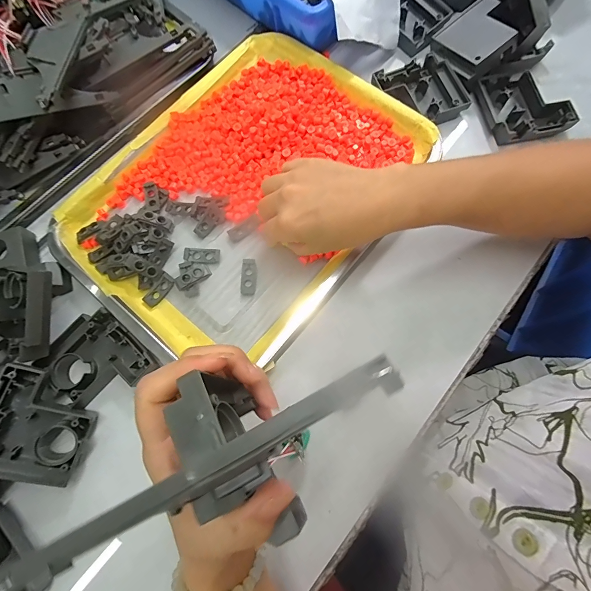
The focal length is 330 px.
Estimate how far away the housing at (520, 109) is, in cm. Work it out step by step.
Edge pixels: (483, 116), (572, 103)
Actual size ≈ 9.6 cm
Size in pixels = √((572 - 483)² + (116 - 103)²) = 90 px
Distance from the camera = focal length · actual size / size in pixels = 330 · 9.6 / 90 = 35.2 cm
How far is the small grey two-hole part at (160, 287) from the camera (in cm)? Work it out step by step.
Edge pixels: (170, 275), (147, 305)
Actual size ≈ 3.6 cm
Size in pixels = √((170 - 147)² + (305 - 275)²) = 38 px
Distance from the camera = focal length · actual size / size in pixels = 330 · 3.6 / 38 = 31.3 cm
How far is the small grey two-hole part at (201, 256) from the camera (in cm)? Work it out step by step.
Edge pixels: (183, 255), (220, 257)
Actual size ≈ 3.6 cm
Size in pixels = √((220 - 183)² + (257 - 255)²) = 37 px
Distance from the camera = focal length · actual size / size in pixels = 330 · 3.6 / 37 = 32.1 cm
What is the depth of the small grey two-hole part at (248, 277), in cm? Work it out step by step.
Edge pixels: (250, 258), (248, 295)
Actual size ≈ 3.6 cm
Size in pixels = √((250 - 248)² + (295 - 258)²) = 37 px
Distance from the camera = focal length · actual size / size in pixels = 330 · 3.6 / 37 = 32.1 cm
